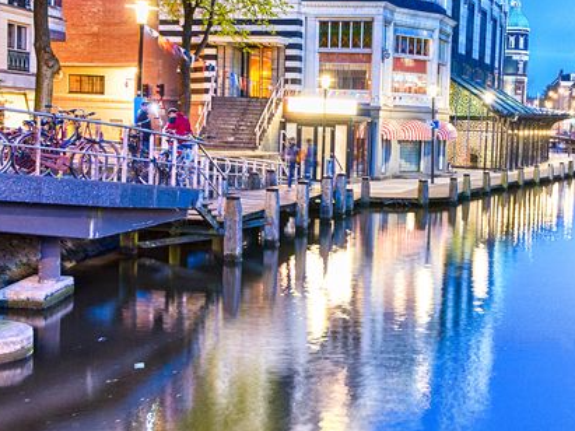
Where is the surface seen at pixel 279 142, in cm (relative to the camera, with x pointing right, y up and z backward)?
(-35, 349, -4652)

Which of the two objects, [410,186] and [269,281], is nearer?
[269,281]

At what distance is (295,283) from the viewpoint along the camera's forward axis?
23.8m

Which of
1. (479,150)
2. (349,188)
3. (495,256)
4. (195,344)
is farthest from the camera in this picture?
(479,150)

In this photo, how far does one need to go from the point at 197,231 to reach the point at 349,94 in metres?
24.6

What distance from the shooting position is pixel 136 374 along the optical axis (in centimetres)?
1575

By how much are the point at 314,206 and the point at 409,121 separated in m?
16.2

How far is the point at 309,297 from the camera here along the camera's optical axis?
22156 millimetres

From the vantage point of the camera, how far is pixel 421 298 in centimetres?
2246

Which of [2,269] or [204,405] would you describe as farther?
[2,269]

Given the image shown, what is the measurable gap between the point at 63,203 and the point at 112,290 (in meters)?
4.16

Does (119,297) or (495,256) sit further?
(495,256)

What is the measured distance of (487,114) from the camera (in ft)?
210

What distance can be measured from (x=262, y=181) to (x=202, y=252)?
839 centimetres

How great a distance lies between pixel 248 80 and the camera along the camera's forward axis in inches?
2101

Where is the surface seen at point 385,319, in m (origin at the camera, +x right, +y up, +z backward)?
(2.04, -2.16, -20.10)

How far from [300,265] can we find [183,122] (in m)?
5.06

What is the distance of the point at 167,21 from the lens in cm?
5177

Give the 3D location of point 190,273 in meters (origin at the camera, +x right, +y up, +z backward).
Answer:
(-2.39, -1.46, -24.85)

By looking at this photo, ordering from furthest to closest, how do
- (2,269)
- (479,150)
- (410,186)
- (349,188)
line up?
(479,150), (410,186), (349,188), (2,269)

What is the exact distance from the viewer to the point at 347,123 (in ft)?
162

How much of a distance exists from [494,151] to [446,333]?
48573 mm

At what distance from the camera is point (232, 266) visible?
2566cm
